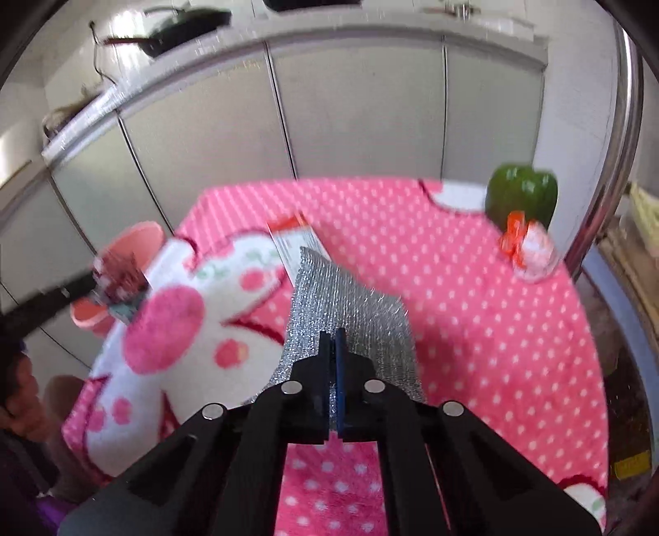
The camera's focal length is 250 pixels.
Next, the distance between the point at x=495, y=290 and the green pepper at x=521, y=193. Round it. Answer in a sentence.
It's about 10 centimeters.
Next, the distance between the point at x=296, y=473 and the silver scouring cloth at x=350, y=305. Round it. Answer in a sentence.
It's about 12 centimeters.
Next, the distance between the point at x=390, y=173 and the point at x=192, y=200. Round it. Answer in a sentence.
It's about 52 centimeters.
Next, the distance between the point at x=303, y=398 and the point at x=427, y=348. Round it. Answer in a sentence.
It's about 13 centimeters.
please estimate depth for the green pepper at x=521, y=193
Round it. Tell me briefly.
Approximately 19 centimeters.
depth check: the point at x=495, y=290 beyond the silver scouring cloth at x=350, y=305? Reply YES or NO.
YES.
